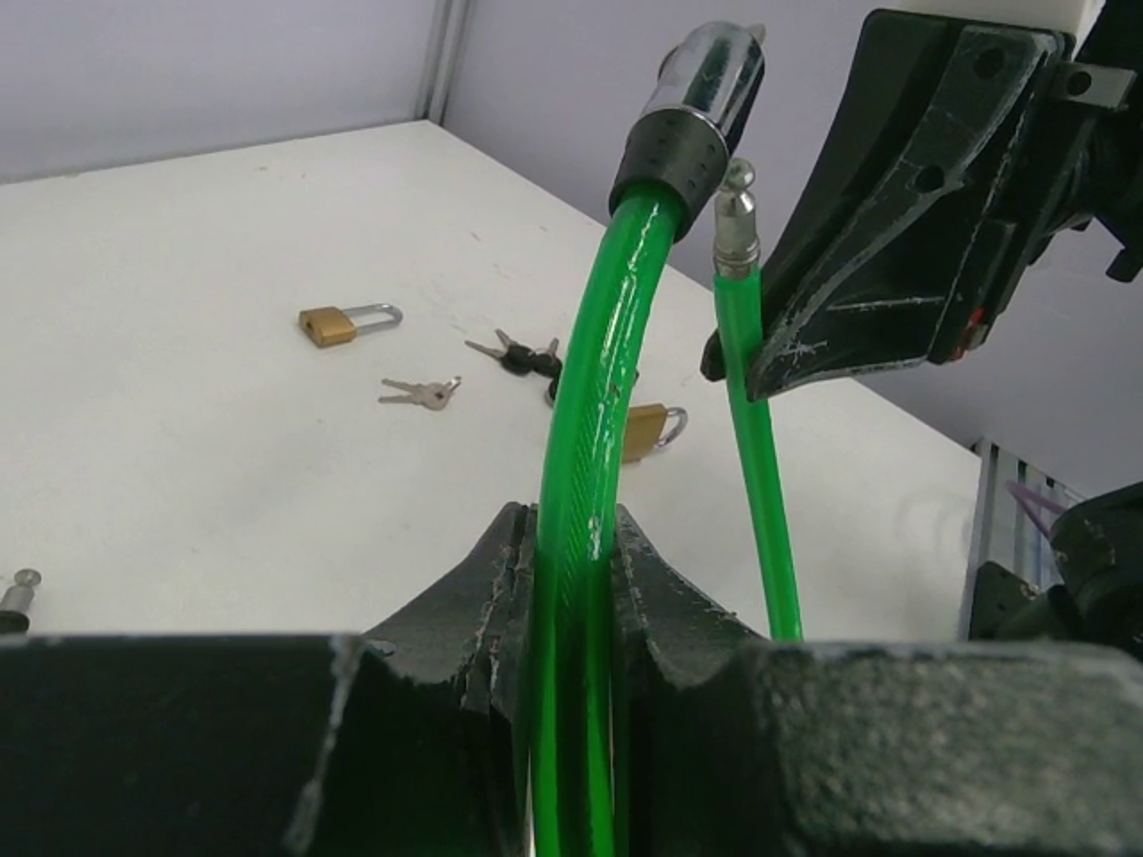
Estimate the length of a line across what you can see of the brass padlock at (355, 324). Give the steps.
Real size: about 7.0 cm
Edge pixels: (303, 328), (401, 322)
Apparent size = sqrt((401 - 303)^2 + (328 - 322)^2) = 98 px
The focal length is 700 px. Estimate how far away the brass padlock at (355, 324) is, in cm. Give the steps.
Depth = focal length * real size / apparent size = 700 * 7.0 / 98 = 50.0 cm
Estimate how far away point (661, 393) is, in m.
0.563
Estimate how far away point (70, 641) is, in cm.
3.4
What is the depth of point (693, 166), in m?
0.133
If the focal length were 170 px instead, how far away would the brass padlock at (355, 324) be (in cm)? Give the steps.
Depth = focal length * real size / apparent size = 170 * 7.0 / 98 = 12.1 cm
